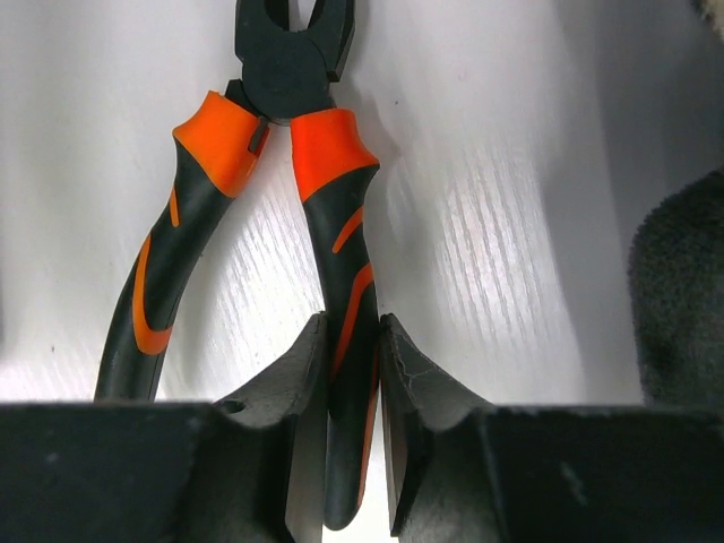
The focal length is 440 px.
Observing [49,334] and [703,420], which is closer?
[703,420]

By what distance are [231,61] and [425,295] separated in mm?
102

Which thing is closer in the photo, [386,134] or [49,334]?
[386,134]

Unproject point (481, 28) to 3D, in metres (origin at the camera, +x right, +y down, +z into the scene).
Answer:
(0.037, -0.075, 0.135)

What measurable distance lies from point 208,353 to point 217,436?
0.147m

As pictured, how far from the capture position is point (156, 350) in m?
0.140

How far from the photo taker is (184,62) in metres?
0.146

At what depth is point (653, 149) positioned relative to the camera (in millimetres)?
138

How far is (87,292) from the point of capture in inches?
6.72

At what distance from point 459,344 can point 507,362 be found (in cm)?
1.9

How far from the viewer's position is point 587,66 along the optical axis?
5.28 inches

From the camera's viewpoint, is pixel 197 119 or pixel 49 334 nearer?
pixel 197 119

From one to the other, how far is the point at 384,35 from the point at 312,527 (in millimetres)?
135

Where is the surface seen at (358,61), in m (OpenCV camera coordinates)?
(-0.001, -0.068, 0.140)

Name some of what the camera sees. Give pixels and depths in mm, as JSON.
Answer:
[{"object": "blanket", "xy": [679, 294], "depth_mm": 92}, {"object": "table", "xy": [487, 170], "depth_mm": 145}, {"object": "pliers", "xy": [283, 79], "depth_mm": 128}]

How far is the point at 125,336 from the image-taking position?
0.442ft

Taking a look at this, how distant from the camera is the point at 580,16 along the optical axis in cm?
13.1

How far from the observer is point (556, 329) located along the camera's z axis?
0.155 m
